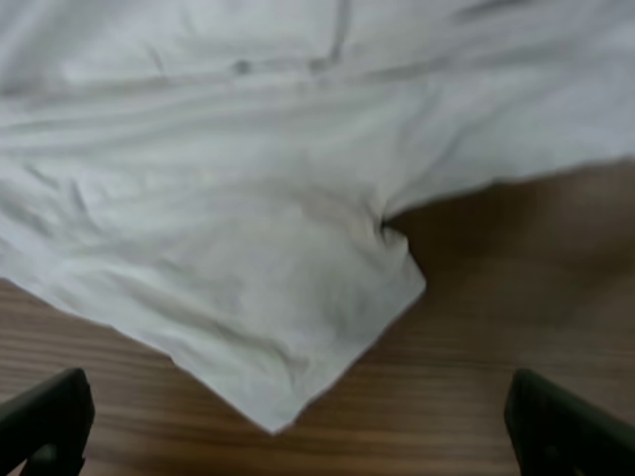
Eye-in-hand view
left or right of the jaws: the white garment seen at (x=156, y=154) Left
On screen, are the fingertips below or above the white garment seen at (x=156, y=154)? Below
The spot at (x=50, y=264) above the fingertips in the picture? Yes
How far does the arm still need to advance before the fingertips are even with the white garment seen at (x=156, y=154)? ~7.0 inches
